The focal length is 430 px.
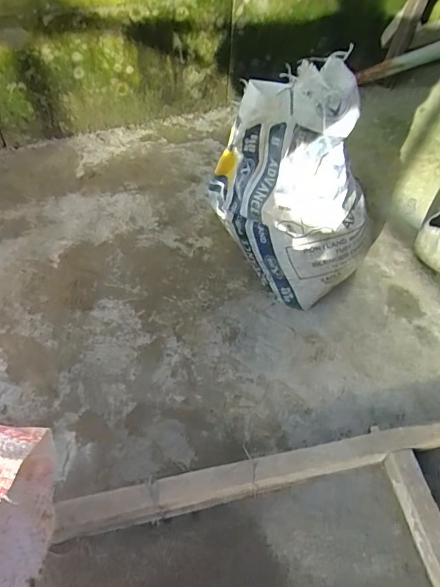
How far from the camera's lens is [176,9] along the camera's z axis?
1162 mm

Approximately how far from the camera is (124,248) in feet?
3.657

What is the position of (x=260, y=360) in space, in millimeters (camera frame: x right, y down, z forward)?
(89, 146, 937)

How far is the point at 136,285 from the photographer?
1.041 meters

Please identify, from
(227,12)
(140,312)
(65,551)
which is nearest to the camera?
(65,551)

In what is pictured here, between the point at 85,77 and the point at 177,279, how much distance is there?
2.204 feet

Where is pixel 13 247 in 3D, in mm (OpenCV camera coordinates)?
(-530, -118, 1100)

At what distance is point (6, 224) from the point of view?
1.150m

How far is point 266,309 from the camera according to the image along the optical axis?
3.354 ft

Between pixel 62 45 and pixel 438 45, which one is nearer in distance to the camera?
pixel 62 45

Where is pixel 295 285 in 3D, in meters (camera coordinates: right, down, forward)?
(0.170, -0.018, 0.974)

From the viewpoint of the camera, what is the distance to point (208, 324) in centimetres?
98.8

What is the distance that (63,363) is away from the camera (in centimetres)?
91.0

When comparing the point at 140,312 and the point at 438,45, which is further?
the point at 438,45

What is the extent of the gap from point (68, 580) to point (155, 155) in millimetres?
1115

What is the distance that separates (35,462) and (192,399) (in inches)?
18.32

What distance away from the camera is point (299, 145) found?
0.822m

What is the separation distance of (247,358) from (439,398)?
0.410 meters

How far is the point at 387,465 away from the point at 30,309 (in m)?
0.815

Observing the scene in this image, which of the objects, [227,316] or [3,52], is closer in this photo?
[227,316]

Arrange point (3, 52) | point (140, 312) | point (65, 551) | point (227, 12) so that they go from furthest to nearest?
point (227, 12), point (3, 52), point (140, 312), point (65, 551)

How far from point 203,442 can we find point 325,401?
267mm

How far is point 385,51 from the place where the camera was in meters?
1.721
